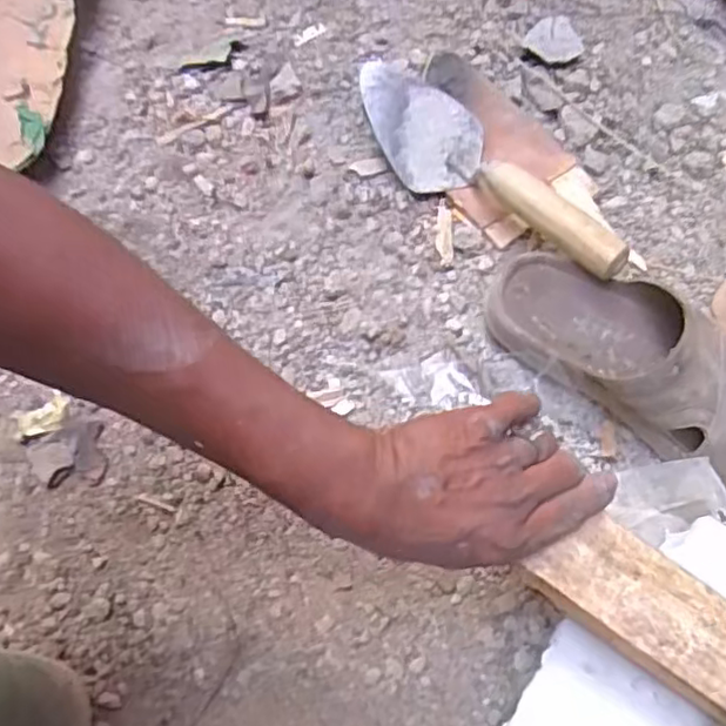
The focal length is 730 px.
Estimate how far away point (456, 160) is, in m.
0.588
